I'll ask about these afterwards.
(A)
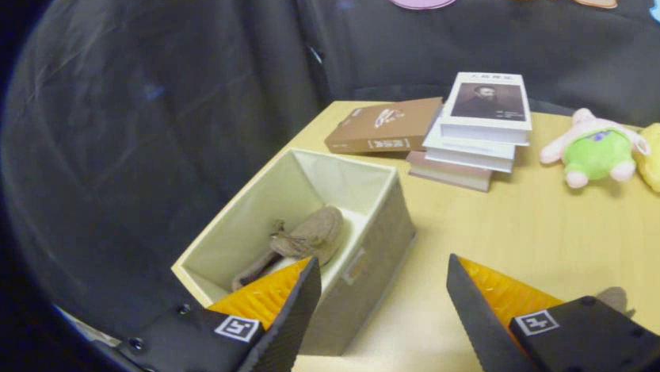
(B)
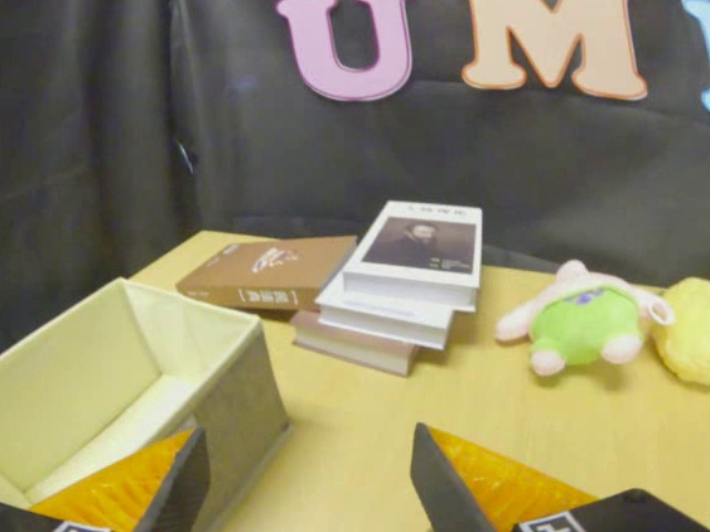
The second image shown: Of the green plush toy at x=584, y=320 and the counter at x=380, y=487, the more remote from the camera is the green plush toy.
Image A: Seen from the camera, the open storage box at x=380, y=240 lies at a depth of 12 in.
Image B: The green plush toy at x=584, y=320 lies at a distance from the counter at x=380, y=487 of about 12 in.
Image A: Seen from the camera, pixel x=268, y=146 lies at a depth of 38 in.
